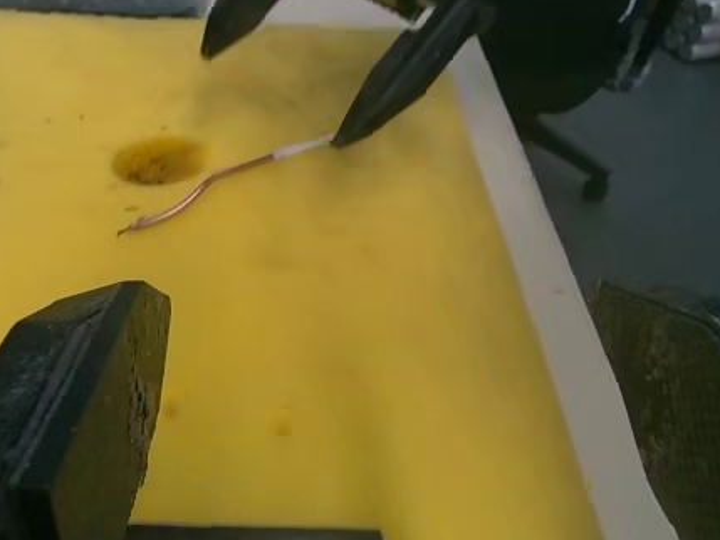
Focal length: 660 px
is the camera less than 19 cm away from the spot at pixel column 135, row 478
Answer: Yes.
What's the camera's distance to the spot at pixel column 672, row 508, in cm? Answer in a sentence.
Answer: The distance between the lens and the spot at pixel column 672, row 508 is 8.3 cm.
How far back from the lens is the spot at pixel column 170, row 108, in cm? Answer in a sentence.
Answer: In camera coordinates, the spot at pixel column 170, row 108 has a depth of 31.7 cm.
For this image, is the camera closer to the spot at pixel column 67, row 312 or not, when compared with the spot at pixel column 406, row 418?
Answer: Yes.
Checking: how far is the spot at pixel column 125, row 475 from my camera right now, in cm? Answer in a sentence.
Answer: The spot at pixel column 125, row 475 lies at roughly 7.7 cm from the camera.
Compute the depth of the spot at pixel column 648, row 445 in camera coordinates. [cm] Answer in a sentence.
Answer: The depth of the spot at pixel column 648, row 445 is 8.9 cm.
